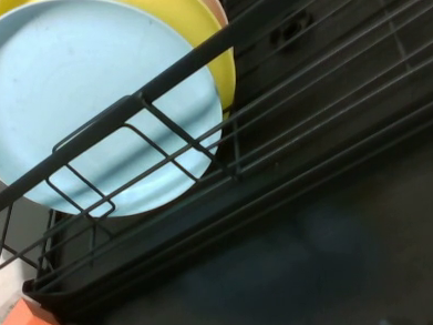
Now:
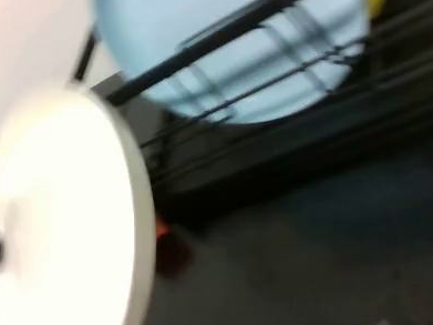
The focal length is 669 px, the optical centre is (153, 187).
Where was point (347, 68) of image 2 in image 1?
[211, 155]
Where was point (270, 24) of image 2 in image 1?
[134, 123]
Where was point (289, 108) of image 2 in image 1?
[166, 196]
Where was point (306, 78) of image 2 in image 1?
[176, 167]
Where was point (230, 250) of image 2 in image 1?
out of view
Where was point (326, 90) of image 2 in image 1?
[193, 178]
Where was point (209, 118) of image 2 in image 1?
[92, 213]
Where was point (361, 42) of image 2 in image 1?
[220, 131]
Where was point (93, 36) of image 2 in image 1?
out of view
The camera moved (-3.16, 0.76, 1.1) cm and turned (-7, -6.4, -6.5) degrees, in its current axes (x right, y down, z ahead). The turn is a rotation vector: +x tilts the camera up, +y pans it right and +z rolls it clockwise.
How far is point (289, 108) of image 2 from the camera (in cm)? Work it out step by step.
Same point in image 1: (166, 196)
Lens distortion: small
Without the rotation = (166, 196) rotated by (7, 6.4, 6.5) degrees = (245, 120)
Parallax in x = 245 − 289 = -44 px
Pixels from centre = 245 − 153 = 92 px
Depth = (focal length × move right − pixels from centre × move ahead) / parallax = (669 × (-3.16) − 92 × 1.1) / (-44) = (-2114.04 − 101.2) / (-44) = -2215.24 / (-44) = 50.3 cm
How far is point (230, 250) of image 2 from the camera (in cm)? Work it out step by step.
Same point in image 1: out of view, so can't triangulate
Depth ≈ 49.1 cm
